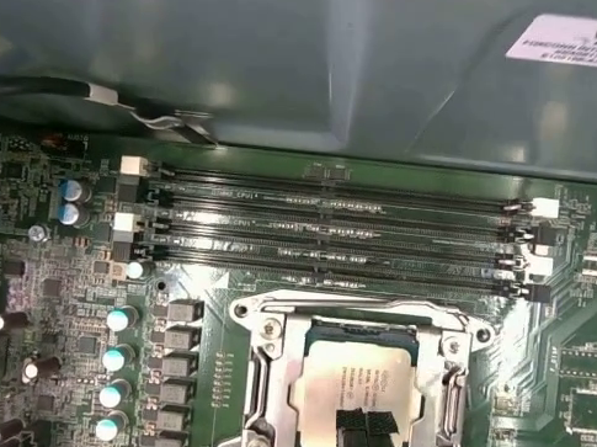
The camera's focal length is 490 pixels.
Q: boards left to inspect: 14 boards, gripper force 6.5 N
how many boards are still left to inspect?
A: There are 14 boards left to inspect.
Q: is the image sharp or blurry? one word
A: Blurry
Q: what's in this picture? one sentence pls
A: A green computer motherboard with a processor in its socket and a row of empty memory slots above it, seen from above.
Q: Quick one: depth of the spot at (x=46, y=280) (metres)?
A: Approx. 0.199 m
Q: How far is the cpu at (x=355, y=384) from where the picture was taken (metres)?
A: Approx. 0.180 m
